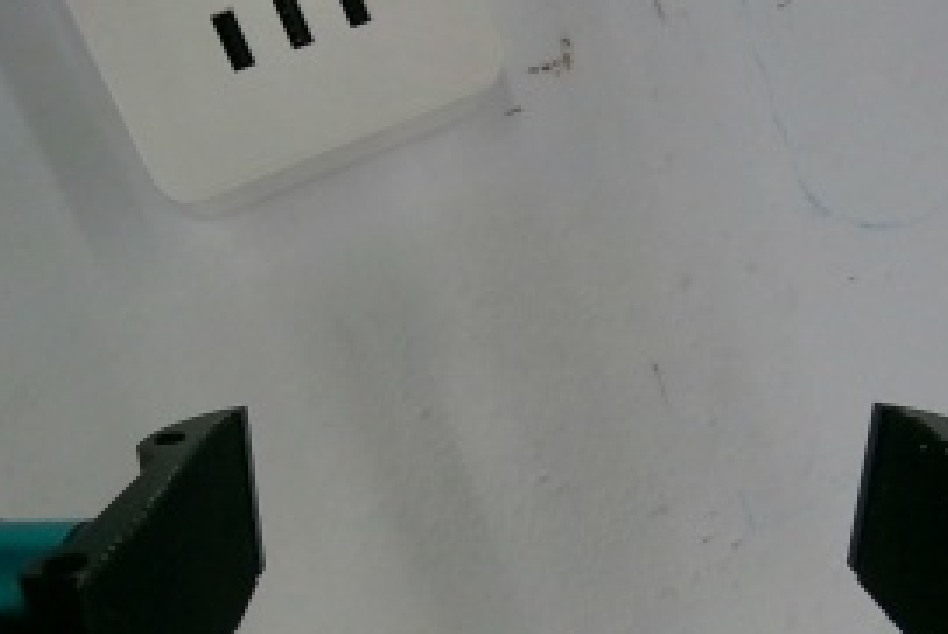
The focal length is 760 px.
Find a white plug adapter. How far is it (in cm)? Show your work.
Pixel: (271, 78)
Endpoints: (113, 96), (477, 96)
Apparent span = 477 − 113 = 364 px
Physical span ≈ 8.0 cm
Distance from the camera = focal length × physical span ÷ apparent span = 760 × 8.0 ÷ 364 = 16.7 cm
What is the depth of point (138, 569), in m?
0.072
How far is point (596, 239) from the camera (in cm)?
21.7
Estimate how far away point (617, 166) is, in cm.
21.6
